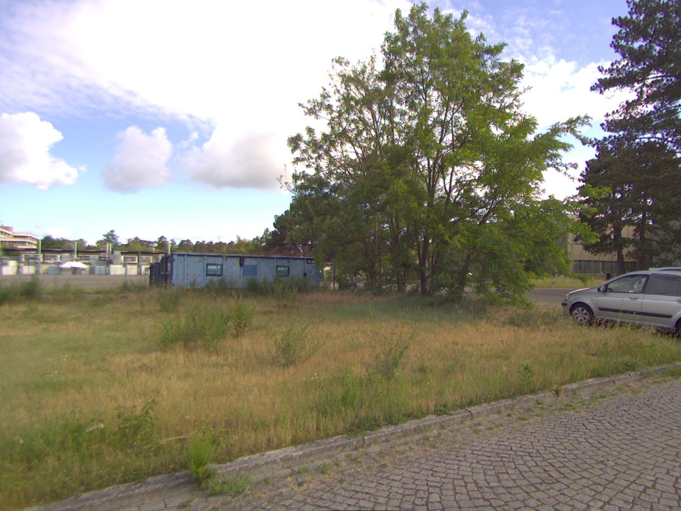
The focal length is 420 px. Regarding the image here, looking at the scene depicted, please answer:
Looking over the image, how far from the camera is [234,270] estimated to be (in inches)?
715

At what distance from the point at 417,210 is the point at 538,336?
4.96 metres

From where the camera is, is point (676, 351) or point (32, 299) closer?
point (676, 351)

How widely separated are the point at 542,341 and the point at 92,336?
8860 mm

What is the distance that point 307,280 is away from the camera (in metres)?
19.8

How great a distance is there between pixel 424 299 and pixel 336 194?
21.8 feet

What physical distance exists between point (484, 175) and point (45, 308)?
1352 centimetres

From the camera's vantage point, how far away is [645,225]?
4459 centimetres

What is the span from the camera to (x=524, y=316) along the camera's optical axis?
1025 cm

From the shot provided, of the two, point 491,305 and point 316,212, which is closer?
point 491,305

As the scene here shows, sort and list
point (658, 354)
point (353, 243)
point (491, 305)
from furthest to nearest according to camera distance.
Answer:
point (353, 243) > point (491, 305) > point (658, 354)

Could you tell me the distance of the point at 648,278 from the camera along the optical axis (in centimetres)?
934

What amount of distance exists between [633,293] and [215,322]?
9.31m

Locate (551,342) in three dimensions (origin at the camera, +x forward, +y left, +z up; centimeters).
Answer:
(760, -396, -157)

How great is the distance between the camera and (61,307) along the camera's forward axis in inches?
495

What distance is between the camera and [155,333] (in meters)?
7.41

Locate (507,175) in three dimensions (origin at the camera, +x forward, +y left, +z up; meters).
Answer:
(11.06, -4.53, 2.07)

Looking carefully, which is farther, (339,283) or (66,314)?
(339,283)

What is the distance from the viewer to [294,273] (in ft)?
64.0

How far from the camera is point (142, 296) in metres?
14.4

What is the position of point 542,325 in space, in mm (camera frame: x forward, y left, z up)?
(9519, -4743, -1586)

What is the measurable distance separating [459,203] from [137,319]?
9.16 metres

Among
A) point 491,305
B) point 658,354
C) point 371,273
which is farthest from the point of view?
point 371,273
